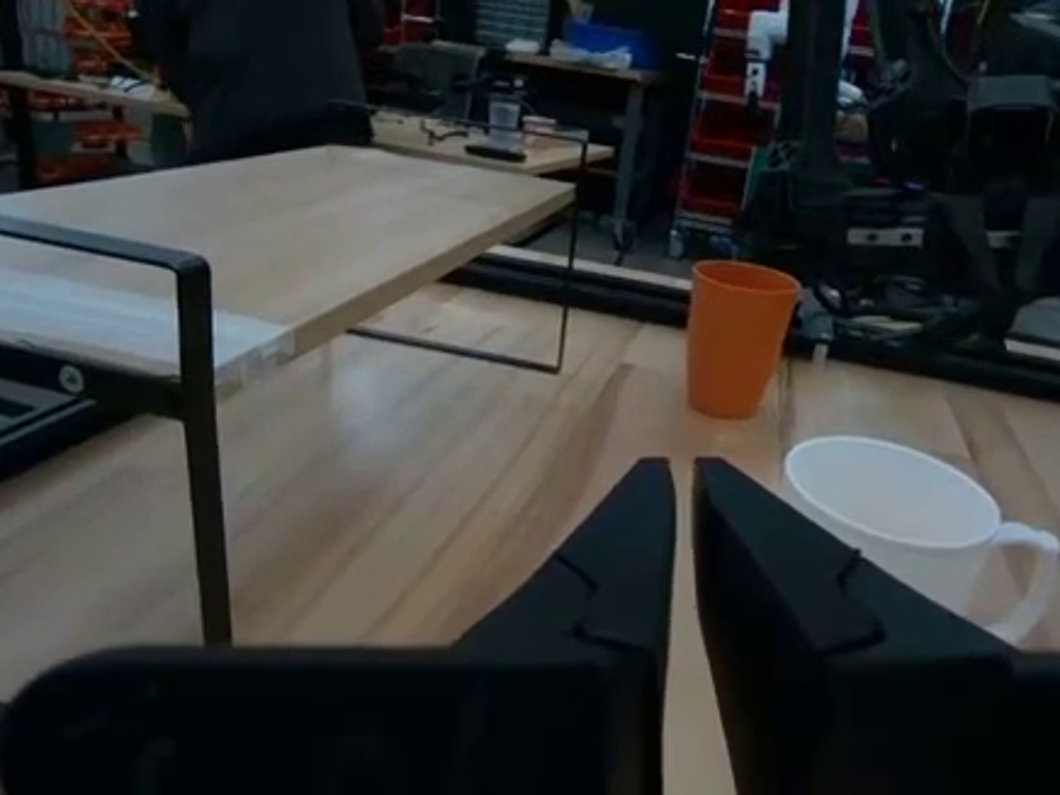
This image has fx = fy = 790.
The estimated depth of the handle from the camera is 31 centimetres.
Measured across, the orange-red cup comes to 7 centimetres.
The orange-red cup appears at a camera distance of 54 centimetres.
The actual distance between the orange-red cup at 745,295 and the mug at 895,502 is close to 23 centimetres.
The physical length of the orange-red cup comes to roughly 12 centimetres.
